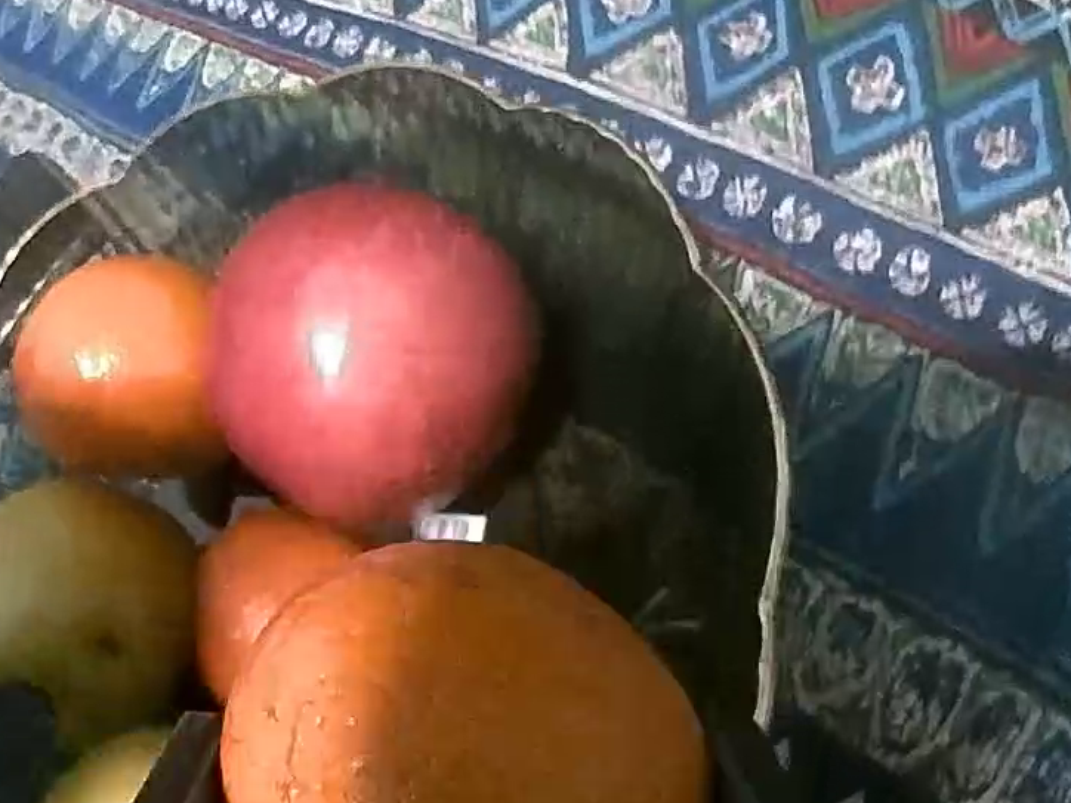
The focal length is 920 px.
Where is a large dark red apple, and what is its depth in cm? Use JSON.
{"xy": [369, 327], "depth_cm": 16.5}
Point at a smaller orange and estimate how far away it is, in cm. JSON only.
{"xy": [114, 348], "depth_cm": 20.2}
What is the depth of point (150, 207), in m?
0.23
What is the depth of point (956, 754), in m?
0.14
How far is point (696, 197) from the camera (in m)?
0.21
